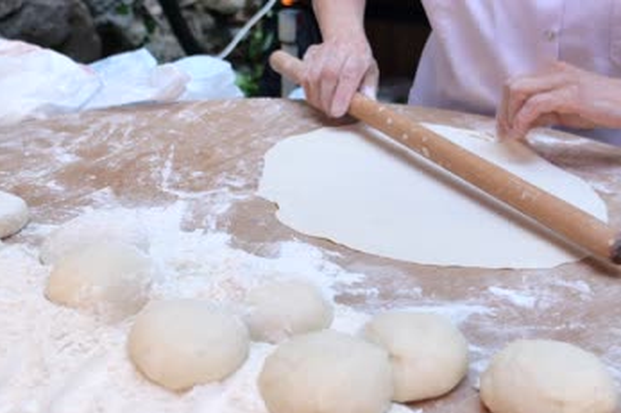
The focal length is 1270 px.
**whats closer to the camera the round dough ball at column 548, row 387 or the raw dough at column 416, row 201
A. the round dough ball
B. the raw dough**
A

**length the raw dough at column 416, row 201 please
A. 62 cm
B. 37 cm**
B

**From this vantage point, how far off is the wooden rolling pin?
A. 247 cm
B. 136 cm**
B

